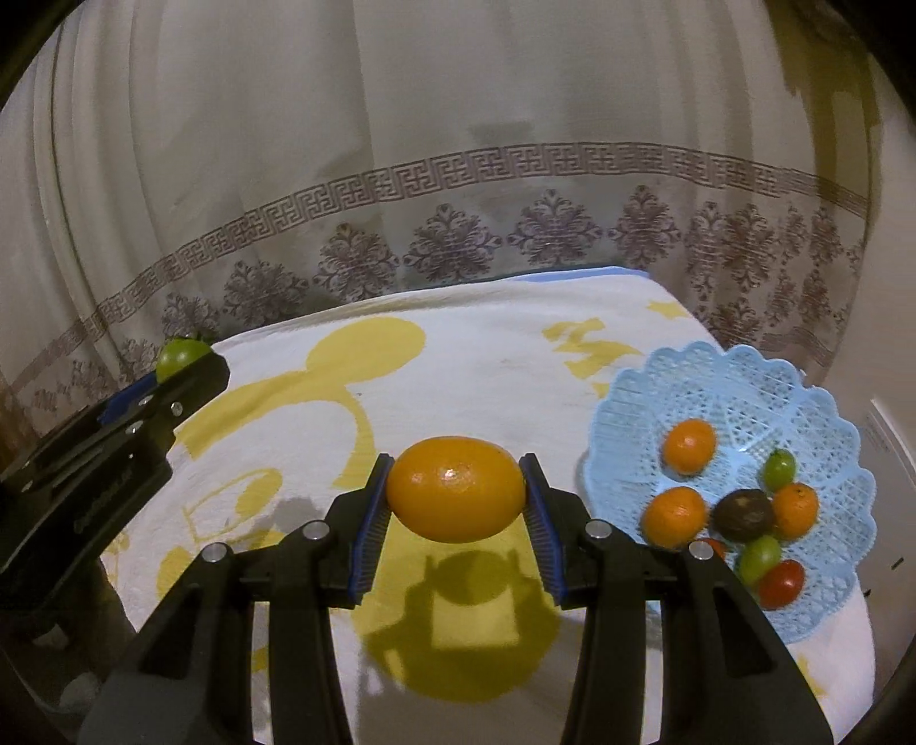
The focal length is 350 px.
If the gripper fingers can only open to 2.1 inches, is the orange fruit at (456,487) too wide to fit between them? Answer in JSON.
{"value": false}
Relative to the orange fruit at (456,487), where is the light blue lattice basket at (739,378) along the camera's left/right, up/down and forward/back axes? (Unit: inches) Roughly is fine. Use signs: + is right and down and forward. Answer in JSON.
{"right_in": 9, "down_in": -1, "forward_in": 4}
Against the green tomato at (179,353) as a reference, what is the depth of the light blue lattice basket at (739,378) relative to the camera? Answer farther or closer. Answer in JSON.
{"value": "farther"}
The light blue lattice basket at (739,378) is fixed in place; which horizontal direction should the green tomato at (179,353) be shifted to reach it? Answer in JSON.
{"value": "right"}
